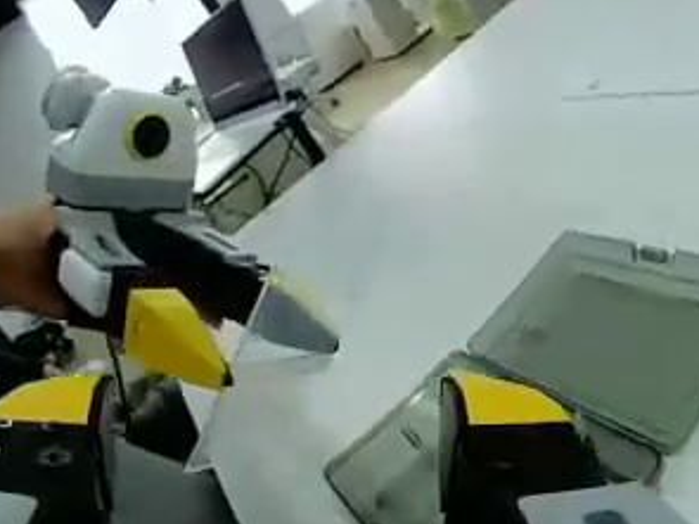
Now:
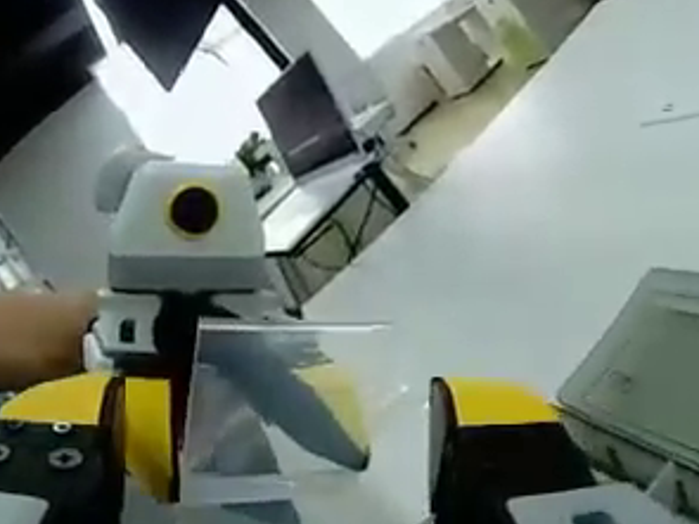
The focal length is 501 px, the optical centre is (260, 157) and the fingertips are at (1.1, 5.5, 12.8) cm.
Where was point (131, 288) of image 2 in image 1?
[85, 204]
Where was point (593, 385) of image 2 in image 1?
[504, 336]
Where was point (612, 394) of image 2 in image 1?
[522, 346]
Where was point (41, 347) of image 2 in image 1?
out of view
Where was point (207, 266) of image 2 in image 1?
[156, 187]
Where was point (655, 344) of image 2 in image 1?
[565, 303]
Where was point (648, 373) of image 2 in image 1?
[557, 329]
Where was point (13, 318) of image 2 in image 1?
out of view
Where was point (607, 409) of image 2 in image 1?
[517, 359]
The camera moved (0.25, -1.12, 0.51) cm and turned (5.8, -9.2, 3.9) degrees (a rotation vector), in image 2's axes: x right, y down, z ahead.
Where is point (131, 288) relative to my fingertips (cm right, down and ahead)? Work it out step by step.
In image 1: (85, 204)
Lens distortion: too large to triangulate
Estimated depth ≈ 22.5 cm
Right of the camera ≈ -6.1 cm
Down from the camera ≈ 6.2 cm
Offset = (right, down, depth) - fingertips = (-6.1, 6.2, 22.5) - (1.1, 5.5, 12.8) = (-7.2, 0.7, 9.7) cm
If I closed now, would that point be between the fingertips? no
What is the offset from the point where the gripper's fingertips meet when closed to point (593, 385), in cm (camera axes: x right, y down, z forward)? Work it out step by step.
In image 1: (504, 336)
Lens distortion: too large to triangulate
Estimated depth ≈ 23.7 cm
Right of the camera ≈ 20.8 cm
Down from the camera ≈ 14.2 cm
Offset = (right, down, depth) - fingertips = (20.8, 14.2, 23.7) - (1.1, 5.5, 12.8) = (19.7, 8.7, 10.9) cm
If I closed now, would that point be between the fingertips? no
